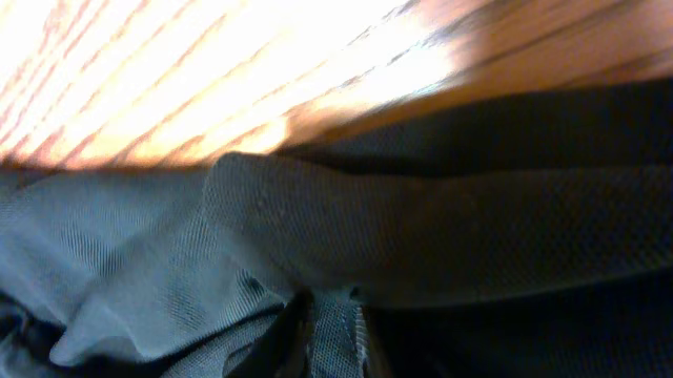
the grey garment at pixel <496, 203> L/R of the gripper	right
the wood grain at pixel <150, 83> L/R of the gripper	left
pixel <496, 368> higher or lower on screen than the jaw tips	lower
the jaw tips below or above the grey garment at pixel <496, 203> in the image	below
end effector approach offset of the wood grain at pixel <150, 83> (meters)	0.034
